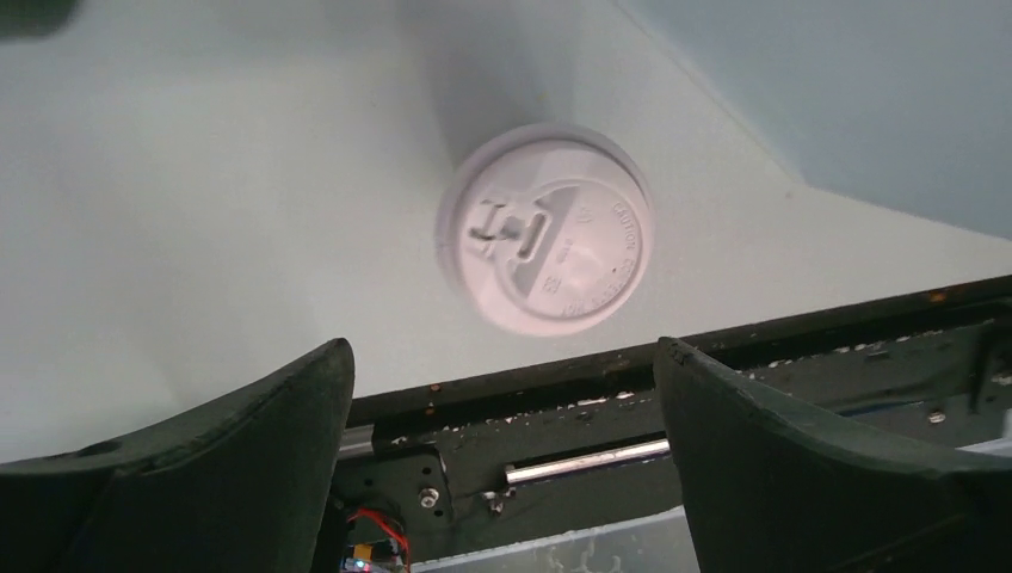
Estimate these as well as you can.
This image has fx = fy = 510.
To pick up the white lid, how wide is it across? 8.2 centimeters
Distance of the white lid from the lens? 19.5 centimeters
